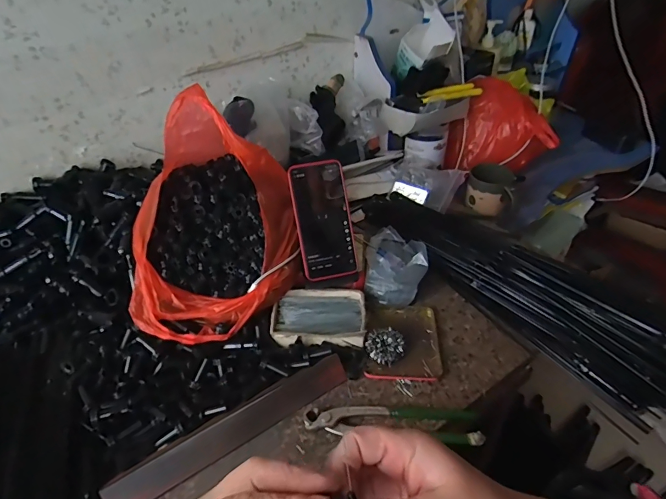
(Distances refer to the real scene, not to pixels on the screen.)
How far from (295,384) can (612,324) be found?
40.4 cm

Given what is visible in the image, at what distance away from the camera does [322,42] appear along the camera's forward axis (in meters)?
0.848

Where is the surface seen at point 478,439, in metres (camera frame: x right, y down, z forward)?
(0.162, 0.211, 0.450)

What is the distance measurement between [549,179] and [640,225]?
662 mm

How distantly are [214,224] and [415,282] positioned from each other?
11.86 inches

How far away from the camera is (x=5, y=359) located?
0.501 meters

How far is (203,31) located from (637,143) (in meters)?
1.090

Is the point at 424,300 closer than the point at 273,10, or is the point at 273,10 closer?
the point at 424,300

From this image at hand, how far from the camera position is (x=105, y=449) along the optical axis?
0.448 metres

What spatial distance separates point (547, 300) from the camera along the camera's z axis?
1.797ft

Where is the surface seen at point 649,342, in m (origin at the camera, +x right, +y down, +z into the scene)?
(0.376, 0.110, 0.482)

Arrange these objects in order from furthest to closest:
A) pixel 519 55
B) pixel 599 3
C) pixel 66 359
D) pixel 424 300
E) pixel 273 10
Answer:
pixel 519 55
pixel 599 3
pixel 273 10
pixel 424 300
pixel 66 359

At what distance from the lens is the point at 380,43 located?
0.923m

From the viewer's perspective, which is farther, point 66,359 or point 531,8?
point 531,8

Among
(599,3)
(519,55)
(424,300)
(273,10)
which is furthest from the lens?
(519,55)

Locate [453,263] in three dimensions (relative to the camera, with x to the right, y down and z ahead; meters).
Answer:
(0.188, 0.022, 0.632)

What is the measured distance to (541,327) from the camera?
1.808 feet

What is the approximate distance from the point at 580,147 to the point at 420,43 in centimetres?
60.4

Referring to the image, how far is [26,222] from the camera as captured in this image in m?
0.633

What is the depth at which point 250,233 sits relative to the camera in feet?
1.879

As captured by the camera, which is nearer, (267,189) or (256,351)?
(256,351)

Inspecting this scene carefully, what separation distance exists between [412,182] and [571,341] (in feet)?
1.354

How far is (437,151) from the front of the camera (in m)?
0.891
